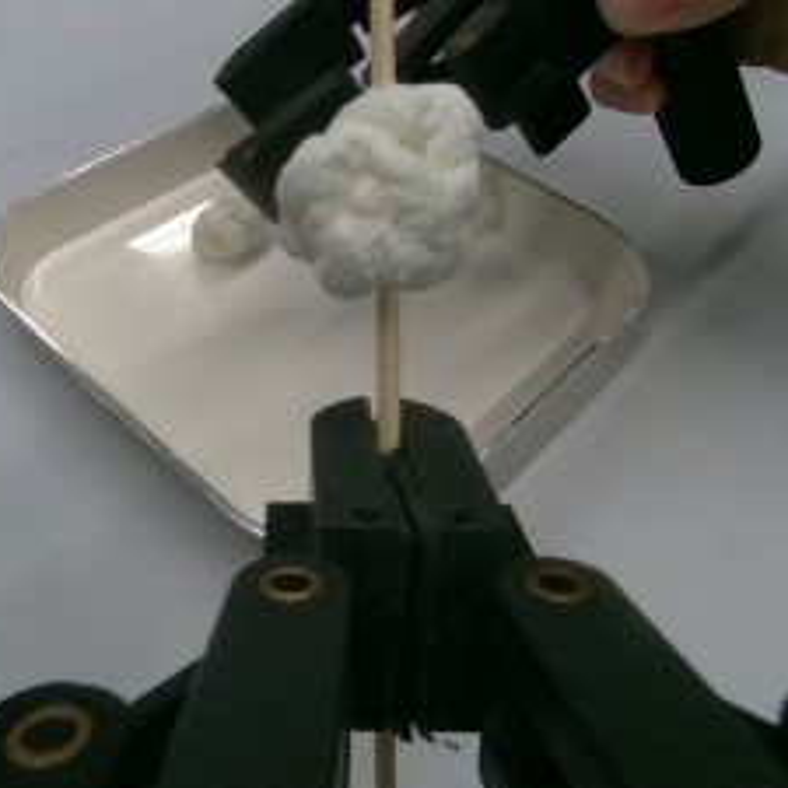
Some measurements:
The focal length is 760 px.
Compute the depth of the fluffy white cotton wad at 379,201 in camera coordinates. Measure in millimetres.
90
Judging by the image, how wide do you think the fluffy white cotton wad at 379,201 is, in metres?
0.025
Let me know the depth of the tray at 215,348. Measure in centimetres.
20.9
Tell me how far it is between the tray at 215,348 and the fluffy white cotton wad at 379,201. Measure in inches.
4.8
